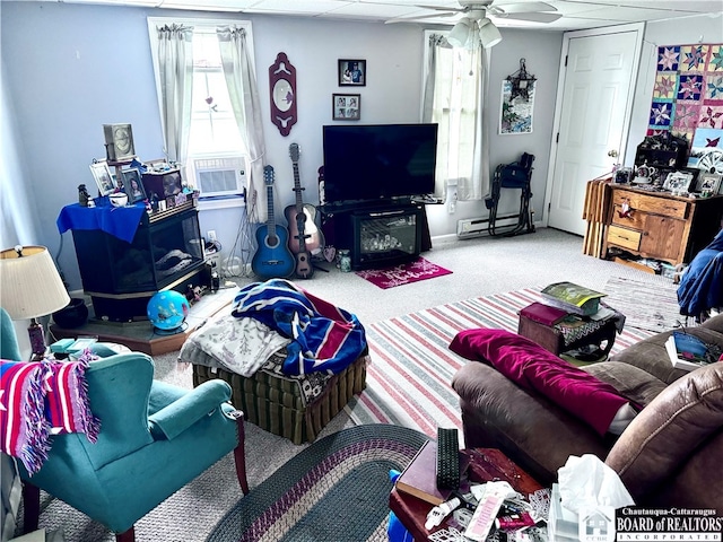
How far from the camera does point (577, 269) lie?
4793mm

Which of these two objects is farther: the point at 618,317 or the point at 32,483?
the point at 618,317

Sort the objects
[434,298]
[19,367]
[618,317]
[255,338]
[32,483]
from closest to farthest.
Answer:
[19,367] < [32,483] < [255,338] < [618,317] < [434,298]

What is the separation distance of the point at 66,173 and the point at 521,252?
171 inches

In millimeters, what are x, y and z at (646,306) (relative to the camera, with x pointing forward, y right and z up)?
(3924, 2291, -286)

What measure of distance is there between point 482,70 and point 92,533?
5107 millimetres

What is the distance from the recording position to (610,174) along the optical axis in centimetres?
521

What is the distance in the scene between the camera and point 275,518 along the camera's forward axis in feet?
6.47

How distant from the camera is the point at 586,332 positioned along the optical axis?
111 inches

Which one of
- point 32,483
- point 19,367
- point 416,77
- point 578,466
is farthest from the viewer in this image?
point 416,77

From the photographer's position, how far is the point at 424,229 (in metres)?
5.28

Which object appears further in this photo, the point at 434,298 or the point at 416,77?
the point at 416,77

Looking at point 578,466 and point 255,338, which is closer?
point 578,466

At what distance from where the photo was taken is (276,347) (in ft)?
7.53

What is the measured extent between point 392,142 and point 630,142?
256cm

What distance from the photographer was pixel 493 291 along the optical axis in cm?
426

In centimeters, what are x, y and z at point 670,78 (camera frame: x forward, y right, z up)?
(468, 296, 185)

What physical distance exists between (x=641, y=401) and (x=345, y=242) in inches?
128

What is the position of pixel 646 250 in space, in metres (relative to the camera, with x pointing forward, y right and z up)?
(4.70, 2.74, 0.20)

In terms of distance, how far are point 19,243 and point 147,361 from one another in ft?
7.08

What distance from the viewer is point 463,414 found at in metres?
1.96

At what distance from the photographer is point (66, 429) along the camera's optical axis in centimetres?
141

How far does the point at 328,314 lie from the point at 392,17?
9.89ft
